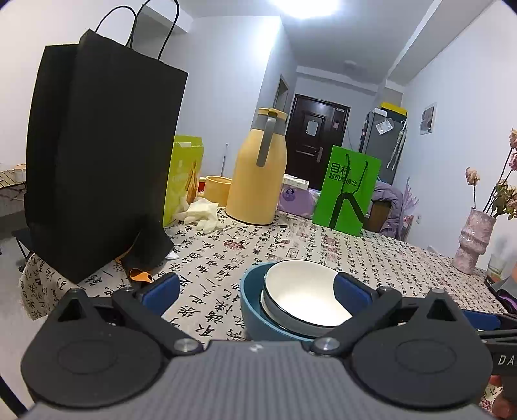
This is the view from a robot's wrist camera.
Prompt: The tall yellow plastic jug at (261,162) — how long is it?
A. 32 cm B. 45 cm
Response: A.

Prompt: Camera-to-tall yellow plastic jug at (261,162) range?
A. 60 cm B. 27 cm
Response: A.

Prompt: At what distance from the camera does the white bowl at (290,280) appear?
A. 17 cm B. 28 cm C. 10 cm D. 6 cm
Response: B.

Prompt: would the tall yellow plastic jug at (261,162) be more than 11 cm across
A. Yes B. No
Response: A.

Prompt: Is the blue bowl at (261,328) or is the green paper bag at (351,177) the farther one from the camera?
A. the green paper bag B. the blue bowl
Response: A.

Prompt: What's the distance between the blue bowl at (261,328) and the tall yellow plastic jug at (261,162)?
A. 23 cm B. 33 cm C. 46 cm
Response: C.

